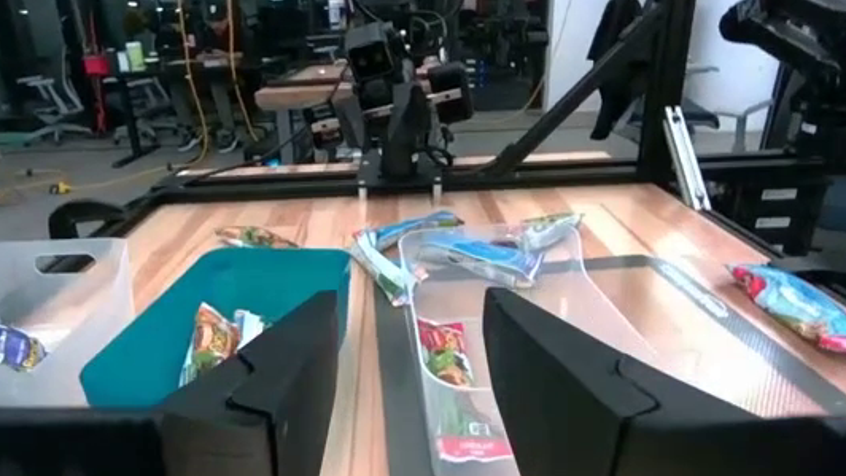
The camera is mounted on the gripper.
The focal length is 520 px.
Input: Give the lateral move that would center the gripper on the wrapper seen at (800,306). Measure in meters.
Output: 0.323 m right
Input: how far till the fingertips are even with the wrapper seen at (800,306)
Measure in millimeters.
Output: 253 mm
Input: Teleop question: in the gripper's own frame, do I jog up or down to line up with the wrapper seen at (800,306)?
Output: down
